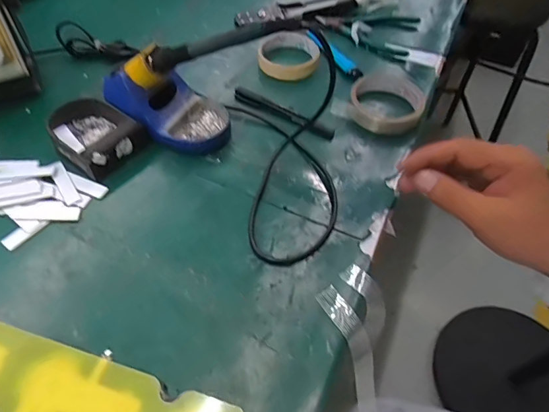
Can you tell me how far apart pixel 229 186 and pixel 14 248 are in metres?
0.21

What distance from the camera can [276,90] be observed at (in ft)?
1.84

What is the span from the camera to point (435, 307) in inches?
47.72

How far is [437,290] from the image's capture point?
1.19m

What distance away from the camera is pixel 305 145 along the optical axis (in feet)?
1.50

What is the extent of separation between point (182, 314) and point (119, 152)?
19.2 centimetres

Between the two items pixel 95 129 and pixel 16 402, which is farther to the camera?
pixel 95 129

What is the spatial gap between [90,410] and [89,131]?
363 mm

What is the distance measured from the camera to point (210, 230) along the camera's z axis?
0.40 m

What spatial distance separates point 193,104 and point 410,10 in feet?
1.42

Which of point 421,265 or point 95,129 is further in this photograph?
point 421,265

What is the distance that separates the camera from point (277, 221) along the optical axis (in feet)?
1.33

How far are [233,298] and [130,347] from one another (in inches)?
3.64

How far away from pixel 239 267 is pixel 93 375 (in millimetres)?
200

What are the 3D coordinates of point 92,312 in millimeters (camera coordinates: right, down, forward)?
(-155, 91, 340)

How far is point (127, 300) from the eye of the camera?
350 mm

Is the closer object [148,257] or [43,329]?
[43,329]

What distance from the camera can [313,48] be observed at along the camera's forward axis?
0.56 m

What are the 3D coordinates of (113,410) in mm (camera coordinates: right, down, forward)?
(-70, 88, 173)

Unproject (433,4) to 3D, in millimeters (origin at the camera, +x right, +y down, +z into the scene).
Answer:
(246, -311, 648)

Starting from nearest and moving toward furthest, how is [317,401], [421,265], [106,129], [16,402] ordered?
[16,402] → [317,401] → [106,129] → [421,265]

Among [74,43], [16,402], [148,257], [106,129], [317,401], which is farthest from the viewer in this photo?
[74,43]

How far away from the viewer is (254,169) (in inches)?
17.39
